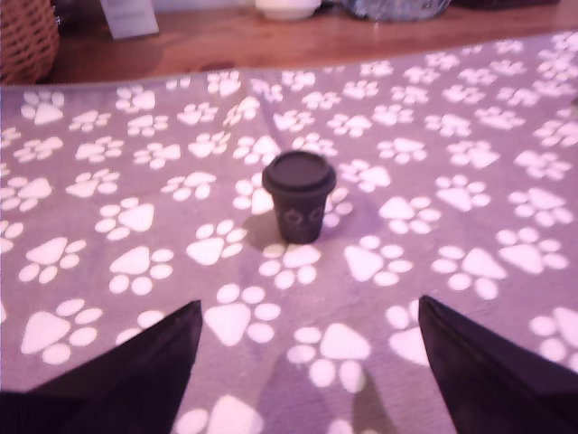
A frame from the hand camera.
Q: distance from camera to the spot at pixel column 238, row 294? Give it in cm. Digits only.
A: 18.9
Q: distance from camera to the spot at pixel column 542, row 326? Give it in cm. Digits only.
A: 17.2
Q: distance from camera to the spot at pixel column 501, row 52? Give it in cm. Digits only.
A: 39.8
